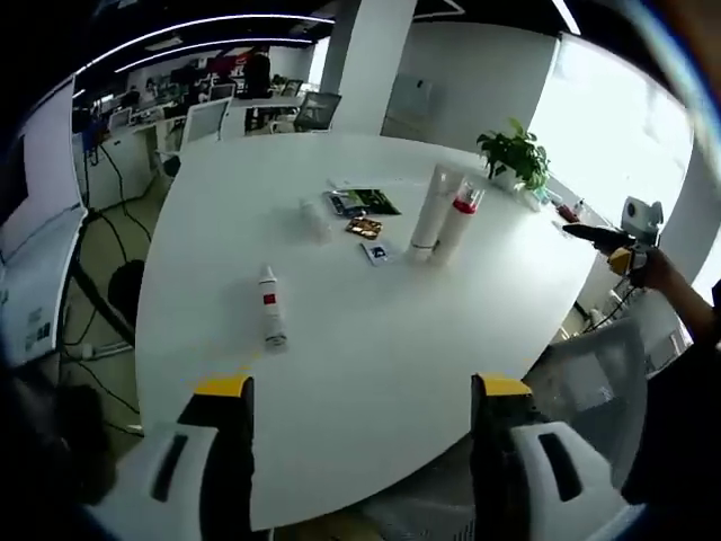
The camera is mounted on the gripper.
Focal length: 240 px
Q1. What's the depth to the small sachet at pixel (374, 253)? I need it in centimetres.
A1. 41.8 cm

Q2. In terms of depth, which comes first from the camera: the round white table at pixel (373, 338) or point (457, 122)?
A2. The round white table at pixel (373, 338)

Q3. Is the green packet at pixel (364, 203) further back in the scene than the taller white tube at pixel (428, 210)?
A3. Yep

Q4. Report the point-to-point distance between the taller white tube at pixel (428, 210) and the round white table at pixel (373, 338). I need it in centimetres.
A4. 21.3 cm

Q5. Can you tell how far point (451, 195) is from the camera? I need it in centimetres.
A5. 34.1 cm

